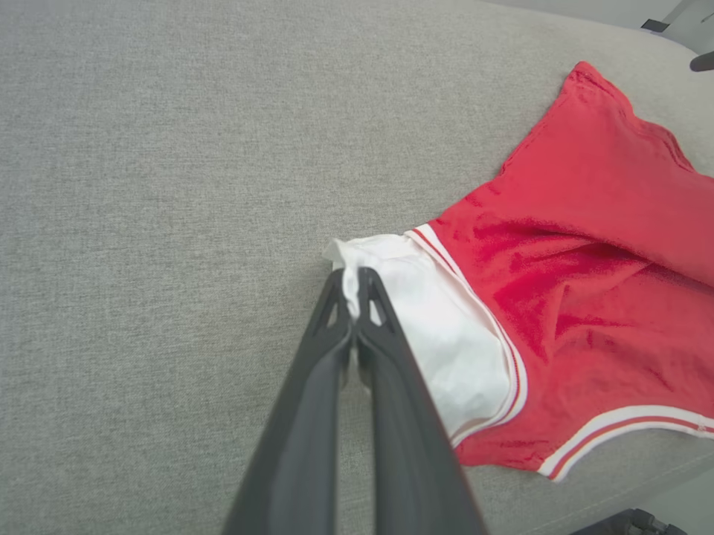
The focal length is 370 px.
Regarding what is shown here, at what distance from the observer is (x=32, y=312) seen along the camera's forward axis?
164 millimetres

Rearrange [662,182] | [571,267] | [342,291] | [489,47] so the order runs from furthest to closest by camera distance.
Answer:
1. [489,47]
2. [662,182]
3. [571,267]
4. [342,291]

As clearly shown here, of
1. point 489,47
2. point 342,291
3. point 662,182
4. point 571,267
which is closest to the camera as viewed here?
point 342,291

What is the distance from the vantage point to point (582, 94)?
1.075ft

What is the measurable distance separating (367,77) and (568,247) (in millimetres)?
193

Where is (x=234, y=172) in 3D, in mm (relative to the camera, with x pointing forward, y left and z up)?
(216, 75, 58)

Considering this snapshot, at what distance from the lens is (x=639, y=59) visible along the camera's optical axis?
1.435 ft

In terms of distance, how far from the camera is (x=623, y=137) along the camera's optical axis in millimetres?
316

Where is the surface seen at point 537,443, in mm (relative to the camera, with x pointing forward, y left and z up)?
(211, -102, -100)

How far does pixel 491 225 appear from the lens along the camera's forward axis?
24.1 cm

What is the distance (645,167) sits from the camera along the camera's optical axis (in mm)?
311

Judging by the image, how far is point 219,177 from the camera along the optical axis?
0.212 meters

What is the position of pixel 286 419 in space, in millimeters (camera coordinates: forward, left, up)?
(62, 12, -26)

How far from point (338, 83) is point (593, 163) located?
0.699 ft

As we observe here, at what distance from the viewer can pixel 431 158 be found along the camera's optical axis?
10.24 inches

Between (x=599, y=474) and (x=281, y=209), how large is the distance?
0.830 ft

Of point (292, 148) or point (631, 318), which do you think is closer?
point (292, 148)

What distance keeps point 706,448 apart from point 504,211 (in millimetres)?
222

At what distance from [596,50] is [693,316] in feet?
1.057

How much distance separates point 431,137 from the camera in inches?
10.57

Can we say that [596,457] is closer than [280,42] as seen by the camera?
Yes

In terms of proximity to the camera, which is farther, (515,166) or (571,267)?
(515,166)

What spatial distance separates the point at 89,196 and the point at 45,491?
0.143 meters
